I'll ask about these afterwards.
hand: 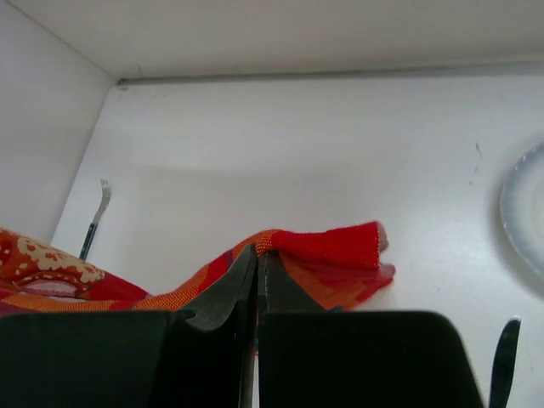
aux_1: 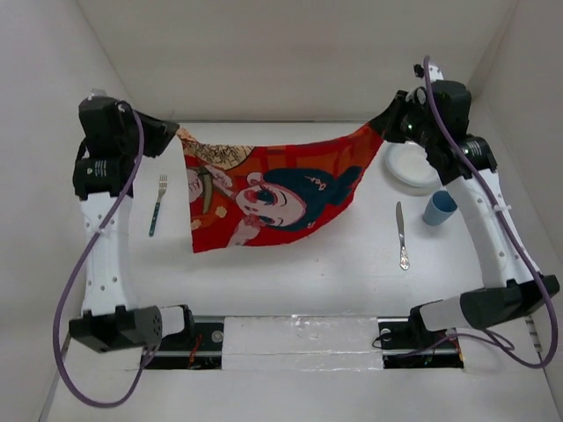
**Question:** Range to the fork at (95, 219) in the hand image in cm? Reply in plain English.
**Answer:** Looking through the camera, the fork at (95, 219) in the hand image is about 72.7cm away.

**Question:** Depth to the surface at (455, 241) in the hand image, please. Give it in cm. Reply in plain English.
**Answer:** The surface at (455, 241) in the hand image sits 44.0cm from the camera.

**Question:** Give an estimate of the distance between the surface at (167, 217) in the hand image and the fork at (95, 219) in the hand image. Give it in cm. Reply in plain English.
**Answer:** From the surface at (167, 217) in the hand image to the fork at (95, 219) in the hand image it is 19.7cm.

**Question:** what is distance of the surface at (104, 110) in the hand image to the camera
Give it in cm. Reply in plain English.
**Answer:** The scene depth at the surface at (104, 110) in the hand image is 83.7cm.

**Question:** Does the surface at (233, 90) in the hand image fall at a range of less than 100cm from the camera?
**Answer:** yes

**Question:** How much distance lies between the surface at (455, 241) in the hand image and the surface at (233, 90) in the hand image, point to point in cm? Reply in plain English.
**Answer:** The distance separating the surface at (455, 241) in the hand image and the surface at (233, 90) in the hand image is roughly 48.9cm.

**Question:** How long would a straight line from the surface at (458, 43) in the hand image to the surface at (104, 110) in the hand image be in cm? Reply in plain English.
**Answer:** The straight-line distance between the surface at (458, 43) in the hand image and the surface at (104, 110) in the hand image is 78.0cm.

